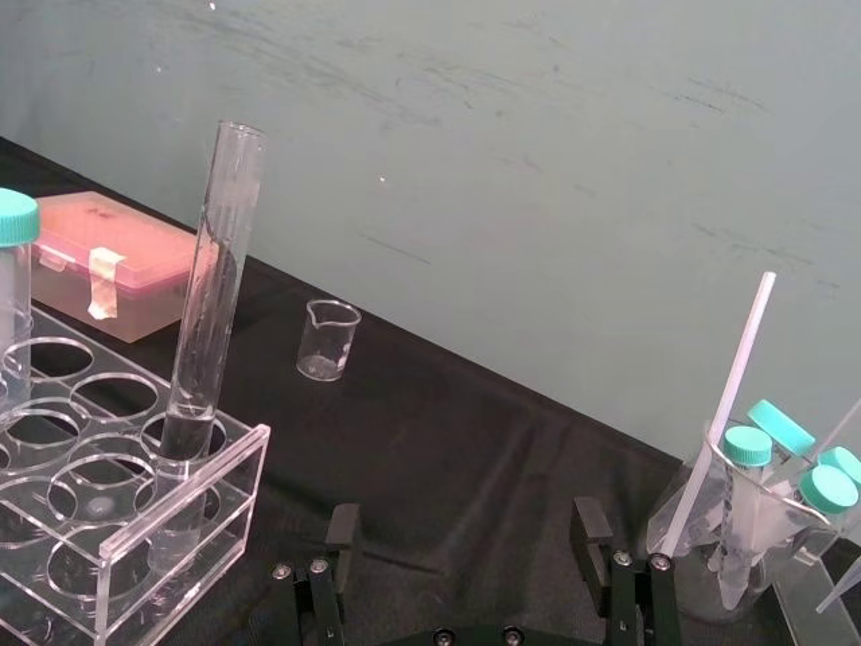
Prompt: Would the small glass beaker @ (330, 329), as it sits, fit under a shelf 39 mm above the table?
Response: No

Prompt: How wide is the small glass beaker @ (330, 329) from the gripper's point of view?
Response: 33 mm

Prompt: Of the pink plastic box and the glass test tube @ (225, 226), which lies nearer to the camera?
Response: The glass test tube

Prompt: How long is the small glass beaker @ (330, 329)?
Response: 61 mm

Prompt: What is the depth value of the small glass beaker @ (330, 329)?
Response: 368 mm

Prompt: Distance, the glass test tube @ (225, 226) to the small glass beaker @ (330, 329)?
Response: 181 mm

